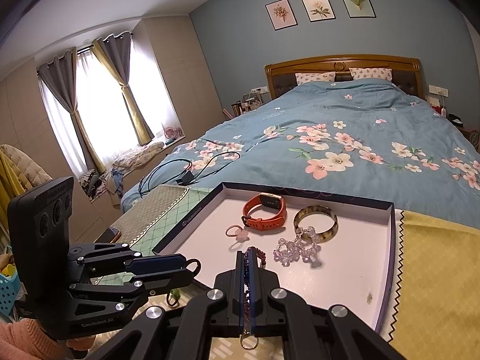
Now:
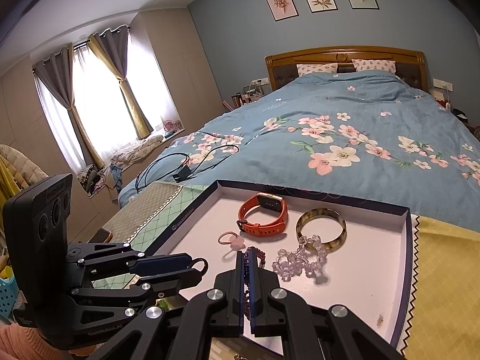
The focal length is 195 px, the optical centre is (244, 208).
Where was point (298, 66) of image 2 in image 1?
[296, 75]
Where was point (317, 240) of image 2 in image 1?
[311, 230]
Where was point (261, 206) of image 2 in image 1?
[263, 204]
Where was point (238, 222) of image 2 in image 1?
[243, 218]
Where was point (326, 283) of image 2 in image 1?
[321, 267]
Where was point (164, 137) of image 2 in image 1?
[164, 144]
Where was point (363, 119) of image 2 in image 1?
[358, 126]
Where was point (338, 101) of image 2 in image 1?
[335, 110]
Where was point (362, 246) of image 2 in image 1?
[352, 236]
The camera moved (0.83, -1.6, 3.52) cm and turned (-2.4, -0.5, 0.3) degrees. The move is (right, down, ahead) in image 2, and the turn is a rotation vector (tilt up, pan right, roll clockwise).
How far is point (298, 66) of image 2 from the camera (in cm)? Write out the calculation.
Same point in image 1: (296, 75)
Lens distortion: too large to triangulate
Depth by eye ~ 159.4 cm
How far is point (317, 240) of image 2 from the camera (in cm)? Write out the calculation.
Same point in image 1: (311, 230)
Lens distortion: too large to triangulate
Depth by eye ~ 19.8 cm
